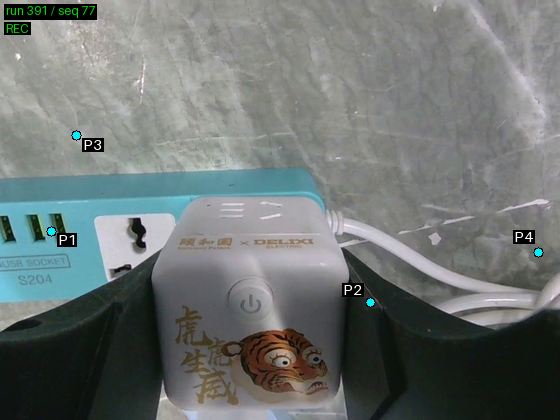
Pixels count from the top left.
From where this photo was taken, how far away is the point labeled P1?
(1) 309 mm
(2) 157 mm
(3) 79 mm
(2)
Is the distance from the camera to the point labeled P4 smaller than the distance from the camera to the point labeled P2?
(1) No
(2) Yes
(1)
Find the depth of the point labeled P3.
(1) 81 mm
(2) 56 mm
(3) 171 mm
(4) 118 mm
(3)
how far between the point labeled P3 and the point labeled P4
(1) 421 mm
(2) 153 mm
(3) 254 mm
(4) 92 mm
(3)
